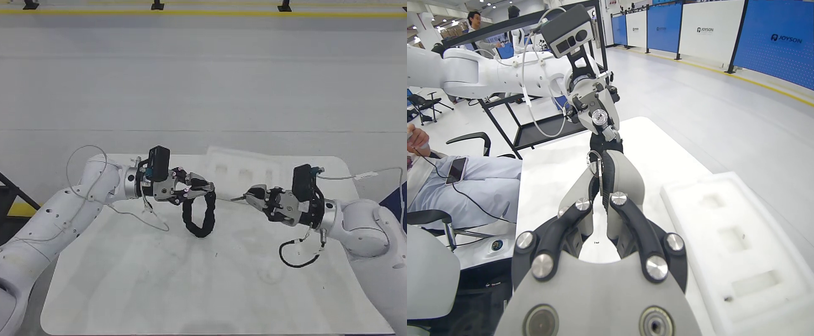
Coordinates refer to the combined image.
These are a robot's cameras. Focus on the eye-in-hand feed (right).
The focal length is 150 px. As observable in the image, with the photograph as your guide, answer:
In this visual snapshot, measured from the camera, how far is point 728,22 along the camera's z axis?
2.473 m

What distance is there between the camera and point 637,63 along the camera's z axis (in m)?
4.000

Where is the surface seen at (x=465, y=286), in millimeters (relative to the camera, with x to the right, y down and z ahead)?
(-580, 515, 562)

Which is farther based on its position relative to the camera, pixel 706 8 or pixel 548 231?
pixel 706 8

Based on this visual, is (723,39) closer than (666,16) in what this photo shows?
Yes

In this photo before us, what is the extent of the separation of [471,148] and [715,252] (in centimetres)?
280.5

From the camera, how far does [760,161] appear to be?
1167mm

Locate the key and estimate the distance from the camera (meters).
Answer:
(599, 173), 0.112 meters

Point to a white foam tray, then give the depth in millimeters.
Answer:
(725,223), 321 millimeters

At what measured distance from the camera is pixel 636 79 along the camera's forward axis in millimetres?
3033

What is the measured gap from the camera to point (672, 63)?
3544mm

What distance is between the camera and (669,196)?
14.89 inches

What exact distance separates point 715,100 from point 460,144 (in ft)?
12.448

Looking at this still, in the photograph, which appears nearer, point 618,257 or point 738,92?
point 618,257

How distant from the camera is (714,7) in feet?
8.433

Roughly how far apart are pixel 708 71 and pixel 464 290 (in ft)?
13.928

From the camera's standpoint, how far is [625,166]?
0.335 feet

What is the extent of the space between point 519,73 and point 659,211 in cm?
49.2

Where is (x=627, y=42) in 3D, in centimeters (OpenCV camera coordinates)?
(79.9, -435.4, 528.5)
